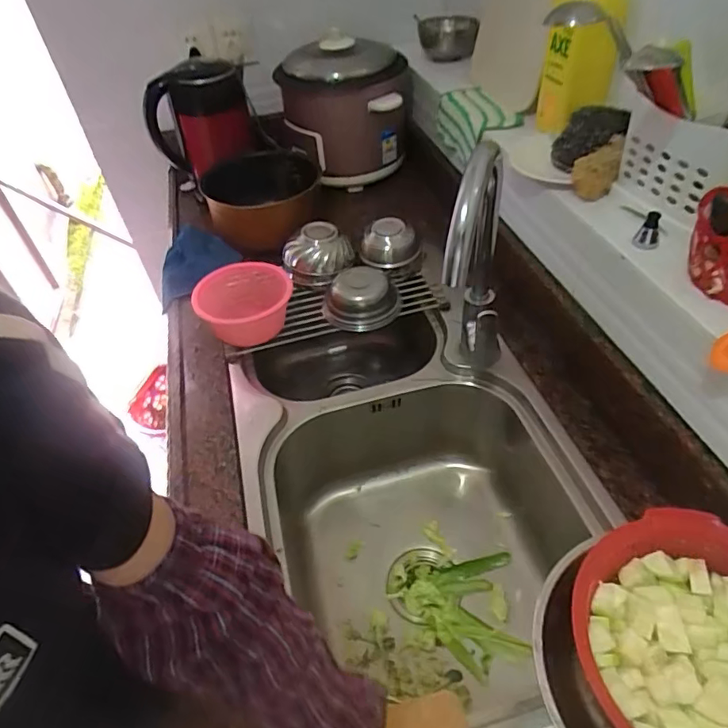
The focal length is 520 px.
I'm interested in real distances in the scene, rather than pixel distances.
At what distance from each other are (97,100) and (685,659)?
1.300 meters

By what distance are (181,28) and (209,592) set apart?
3.758 ft

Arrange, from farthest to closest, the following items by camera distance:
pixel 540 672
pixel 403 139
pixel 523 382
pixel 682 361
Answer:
pixel 403 139 > pixel 523 382 > pixel 682 361 > pixel 540 672

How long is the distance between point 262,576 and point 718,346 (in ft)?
1.429

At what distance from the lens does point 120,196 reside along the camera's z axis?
124.4 cm

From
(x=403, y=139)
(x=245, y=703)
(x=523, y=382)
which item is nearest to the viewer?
(x=245, y=703)

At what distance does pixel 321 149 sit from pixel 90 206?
1.893 meters

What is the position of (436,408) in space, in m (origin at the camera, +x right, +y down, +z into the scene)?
(0.111, 0.068, 0.799)

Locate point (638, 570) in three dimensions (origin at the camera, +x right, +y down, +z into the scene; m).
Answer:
(0.258, 0.194, 0.491)

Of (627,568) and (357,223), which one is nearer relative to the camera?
(627,568)

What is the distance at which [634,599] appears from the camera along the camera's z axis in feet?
1.551

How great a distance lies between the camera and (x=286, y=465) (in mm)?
782

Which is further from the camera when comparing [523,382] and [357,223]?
[357,223]

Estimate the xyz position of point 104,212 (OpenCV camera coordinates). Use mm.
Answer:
(-1253, -729, 2524)

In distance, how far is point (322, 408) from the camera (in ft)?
2.493

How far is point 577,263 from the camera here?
66.8cm

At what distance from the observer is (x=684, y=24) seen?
605mm

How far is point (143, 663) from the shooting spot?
340mm

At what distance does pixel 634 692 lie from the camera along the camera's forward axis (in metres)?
0.431

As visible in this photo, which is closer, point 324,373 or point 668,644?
point 668,644

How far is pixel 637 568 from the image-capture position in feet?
1.612

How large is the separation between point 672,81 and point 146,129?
0.952m

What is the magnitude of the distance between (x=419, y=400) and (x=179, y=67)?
0.814m
